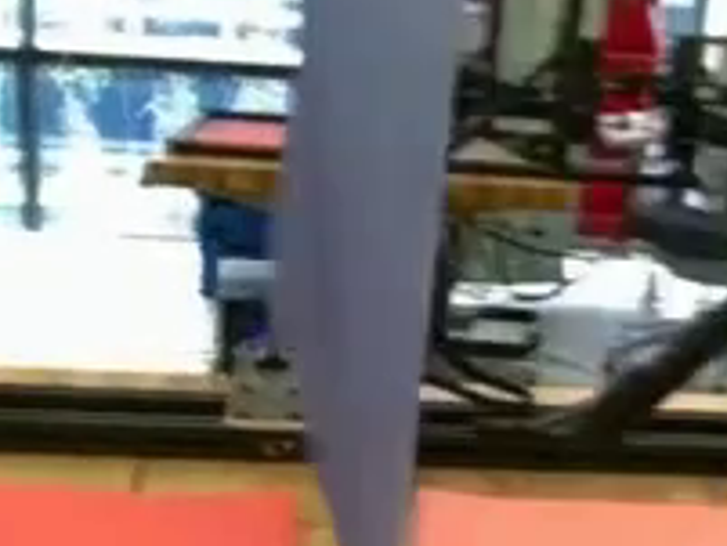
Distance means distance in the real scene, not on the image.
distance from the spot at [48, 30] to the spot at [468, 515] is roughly 16ft
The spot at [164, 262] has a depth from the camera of 16ft.
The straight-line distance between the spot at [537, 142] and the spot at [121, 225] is 10ft.
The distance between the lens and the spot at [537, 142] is 9ft.
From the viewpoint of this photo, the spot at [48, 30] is 17ft away.
